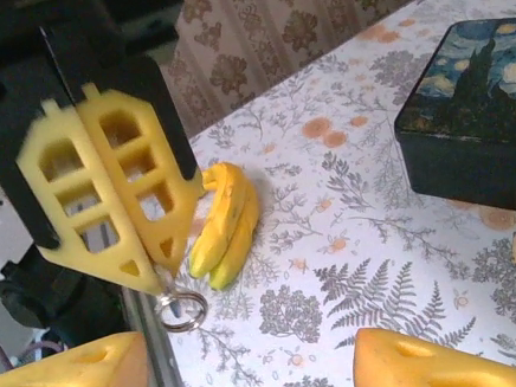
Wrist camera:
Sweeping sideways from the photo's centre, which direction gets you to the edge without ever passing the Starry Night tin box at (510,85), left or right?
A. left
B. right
A. left
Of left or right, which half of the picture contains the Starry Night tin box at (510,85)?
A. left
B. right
B. right
